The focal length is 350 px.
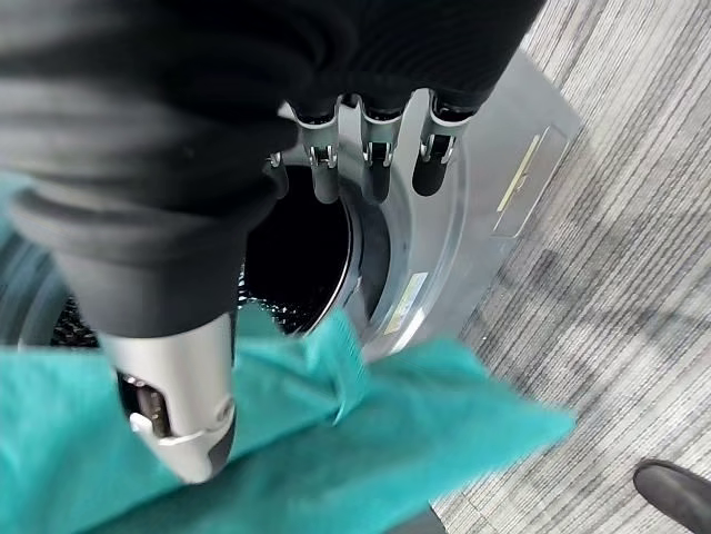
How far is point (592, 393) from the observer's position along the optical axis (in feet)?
1.631

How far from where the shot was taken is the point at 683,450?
1.405 ft

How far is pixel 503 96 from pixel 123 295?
0.371 meters

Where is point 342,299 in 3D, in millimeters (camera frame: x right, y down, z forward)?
(5, 20, 426)

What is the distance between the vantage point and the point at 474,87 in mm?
83

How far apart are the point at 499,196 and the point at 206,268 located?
1.376 ft

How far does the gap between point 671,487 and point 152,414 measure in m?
0.624

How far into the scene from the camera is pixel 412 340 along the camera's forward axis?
18.45 inches

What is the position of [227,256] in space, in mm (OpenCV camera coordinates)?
(-20, -5, 63)

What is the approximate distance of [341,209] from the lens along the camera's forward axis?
1.158ft

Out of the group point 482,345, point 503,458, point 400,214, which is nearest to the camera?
point 503,458

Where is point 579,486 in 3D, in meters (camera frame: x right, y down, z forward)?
(0.350, 0.296, 0.512)

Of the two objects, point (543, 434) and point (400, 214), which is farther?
point (400, 214)

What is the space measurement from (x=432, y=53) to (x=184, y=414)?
0.293 ft

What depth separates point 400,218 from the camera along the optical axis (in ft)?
1.119

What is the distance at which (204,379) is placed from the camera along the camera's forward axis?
0.072 meters

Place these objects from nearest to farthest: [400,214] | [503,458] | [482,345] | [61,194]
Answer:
[61,194], [503,458], [400,214], [482,345]

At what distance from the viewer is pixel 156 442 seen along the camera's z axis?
76mm

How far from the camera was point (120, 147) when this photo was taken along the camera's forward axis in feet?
0.149

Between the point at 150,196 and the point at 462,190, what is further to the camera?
the point at 462,190

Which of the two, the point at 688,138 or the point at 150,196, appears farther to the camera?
the point at 688,138

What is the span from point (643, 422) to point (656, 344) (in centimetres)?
10.4

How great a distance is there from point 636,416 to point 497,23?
1.910 ft
